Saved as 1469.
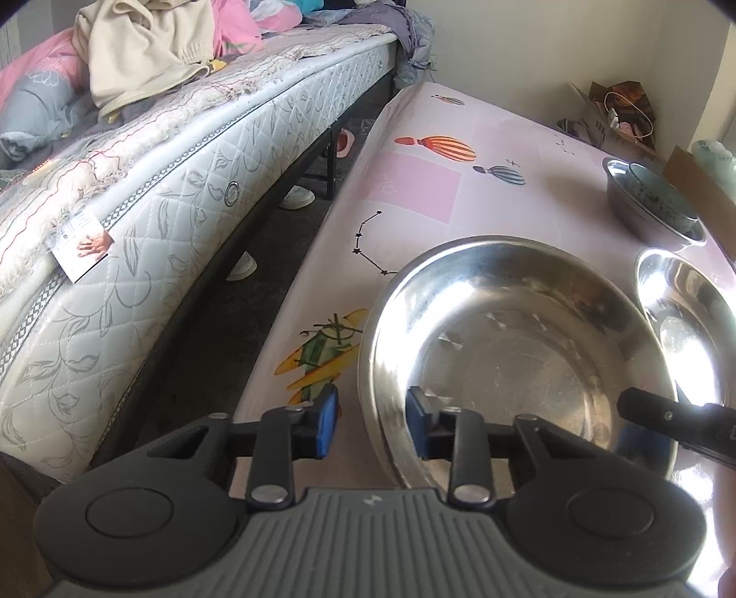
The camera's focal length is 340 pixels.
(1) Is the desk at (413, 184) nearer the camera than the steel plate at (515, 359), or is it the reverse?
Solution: steel plate
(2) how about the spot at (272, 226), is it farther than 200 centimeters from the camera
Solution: No
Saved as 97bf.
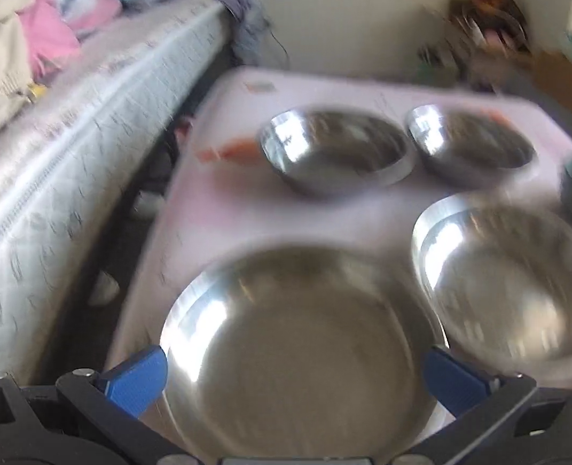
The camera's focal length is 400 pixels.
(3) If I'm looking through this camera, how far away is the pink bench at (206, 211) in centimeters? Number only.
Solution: 40.8
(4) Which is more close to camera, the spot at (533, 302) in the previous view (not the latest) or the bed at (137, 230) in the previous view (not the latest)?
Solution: spot at (533, 302) in the previous view (not the latest)
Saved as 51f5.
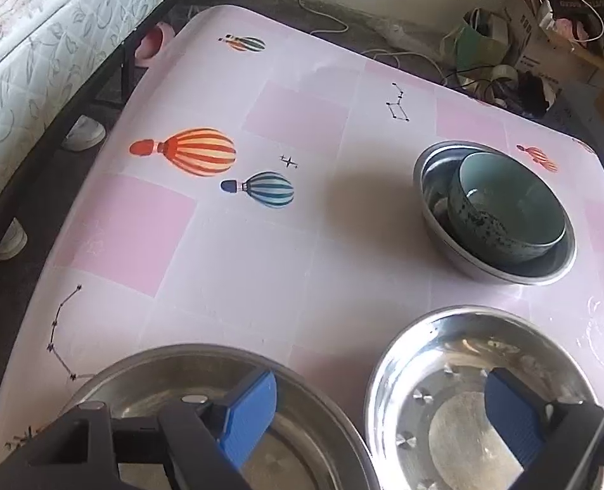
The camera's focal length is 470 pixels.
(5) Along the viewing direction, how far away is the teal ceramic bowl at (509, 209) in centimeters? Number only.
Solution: 40.0
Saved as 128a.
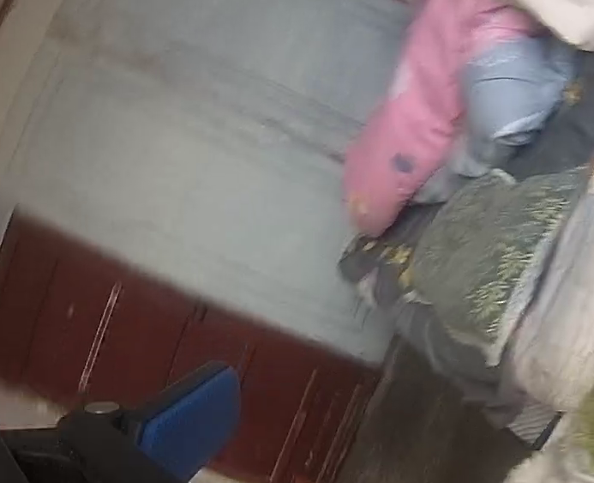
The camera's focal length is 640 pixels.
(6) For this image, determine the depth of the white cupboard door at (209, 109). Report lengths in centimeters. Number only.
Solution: 311.5
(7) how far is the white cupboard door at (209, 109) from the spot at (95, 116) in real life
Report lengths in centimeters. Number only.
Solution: 57.9
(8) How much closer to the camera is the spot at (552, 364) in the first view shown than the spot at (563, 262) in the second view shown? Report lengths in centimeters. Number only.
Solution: 12.8
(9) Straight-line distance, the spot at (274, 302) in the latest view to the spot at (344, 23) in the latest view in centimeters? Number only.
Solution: 146.4
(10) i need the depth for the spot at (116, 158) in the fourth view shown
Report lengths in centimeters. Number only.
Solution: 306.1
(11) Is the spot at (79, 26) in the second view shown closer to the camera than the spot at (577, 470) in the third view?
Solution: No
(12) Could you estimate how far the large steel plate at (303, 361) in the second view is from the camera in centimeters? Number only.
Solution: 28.1
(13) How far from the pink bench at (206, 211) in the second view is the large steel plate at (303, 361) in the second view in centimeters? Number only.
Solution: 19.6
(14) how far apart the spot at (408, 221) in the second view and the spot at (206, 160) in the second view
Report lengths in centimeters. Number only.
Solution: 25.1
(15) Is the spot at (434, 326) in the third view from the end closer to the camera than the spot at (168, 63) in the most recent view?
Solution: Yes
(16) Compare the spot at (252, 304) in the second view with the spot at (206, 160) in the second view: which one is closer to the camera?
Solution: spot at (252, 304) in the second view
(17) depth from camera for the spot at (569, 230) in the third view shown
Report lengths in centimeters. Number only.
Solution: 40.3
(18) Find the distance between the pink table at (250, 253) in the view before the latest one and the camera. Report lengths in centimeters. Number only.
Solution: 36.8
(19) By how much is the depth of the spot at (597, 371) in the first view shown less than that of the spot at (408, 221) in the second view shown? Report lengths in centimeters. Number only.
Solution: 21.3
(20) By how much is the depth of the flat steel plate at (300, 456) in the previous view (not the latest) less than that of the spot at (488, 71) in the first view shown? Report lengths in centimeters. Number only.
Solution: 111.1
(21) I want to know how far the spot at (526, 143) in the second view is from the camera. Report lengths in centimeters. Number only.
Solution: 42.6
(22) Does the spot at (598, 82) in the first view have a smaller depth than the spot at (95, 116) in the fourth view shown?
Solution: Yes
